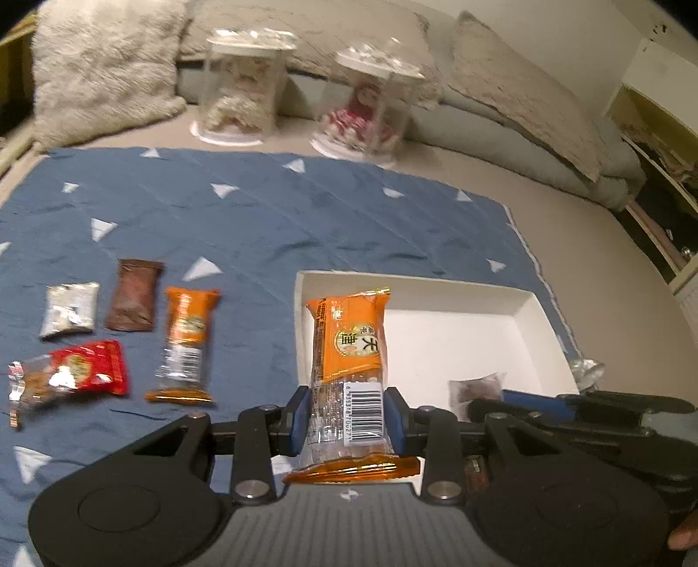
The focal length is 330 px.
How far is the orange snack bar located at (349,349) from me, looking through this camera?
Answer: 0.154 meters
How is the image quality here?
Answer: Slightly soft and grainy, with dim indoor light
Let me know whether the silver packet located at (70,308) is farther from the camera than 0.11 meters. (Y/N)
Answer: Y
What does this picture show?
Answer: A black gripper is holding a wrapped snack above a white tray, with more packets spread on a patterned blue cloth.
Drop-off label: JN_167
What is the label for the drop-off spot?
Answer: JN_167
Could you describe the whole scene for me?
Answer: A black gripper holds an orange and clear snack packet over a white tray on a blue cloth with white triangles. Several other wrapped packets lie on the cloth to the left. Behind them are two clear containers with white lids, and pillows on a grey padded seat or couch.
